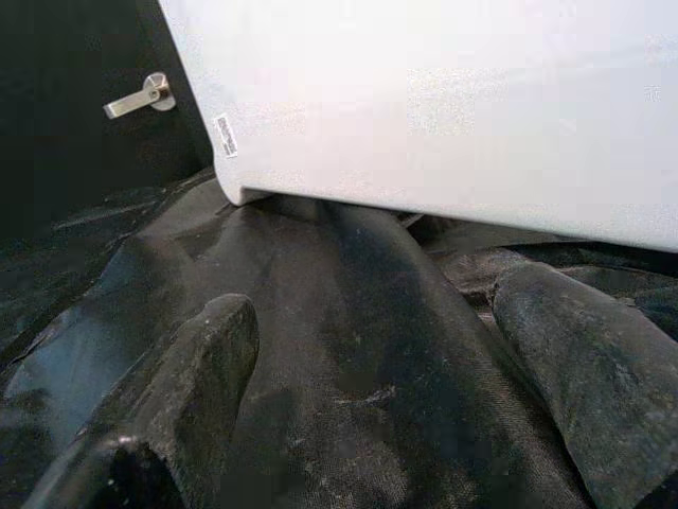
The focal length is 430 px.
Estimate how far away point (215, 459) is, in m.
0.075
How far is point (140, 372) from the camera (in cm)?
6.7
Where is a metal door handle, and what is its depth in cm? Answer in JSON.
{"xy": [138, 97], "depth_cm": 71.0}
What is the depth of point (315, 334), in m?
0.180
